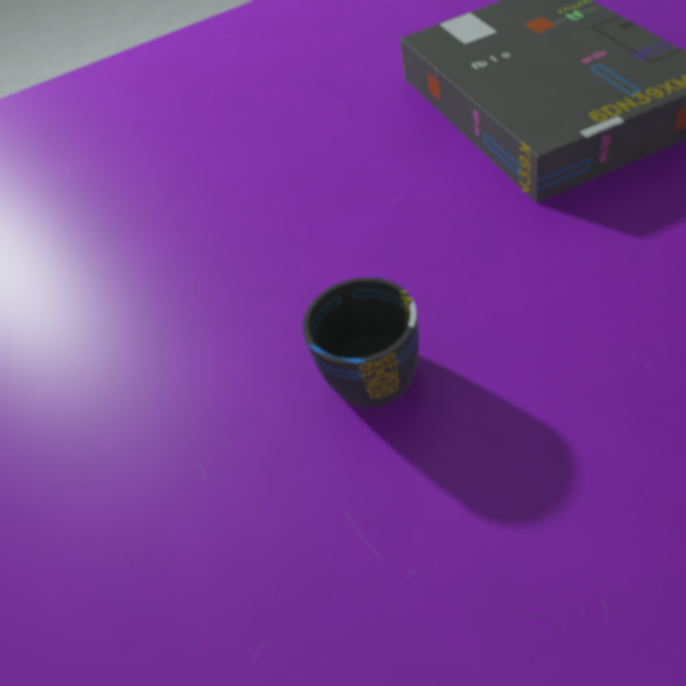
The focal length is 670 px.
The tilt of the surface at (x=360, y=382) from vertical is 4°.
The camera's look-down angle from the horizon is 48°.
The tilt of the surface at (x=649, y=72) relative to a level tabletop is 0°.
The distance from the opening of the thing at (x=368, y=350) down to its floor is 4 centimeters.
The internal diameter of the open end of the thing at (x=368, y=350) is 5 centimeters.
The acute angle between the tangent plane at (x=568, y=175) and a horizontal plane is 90°.
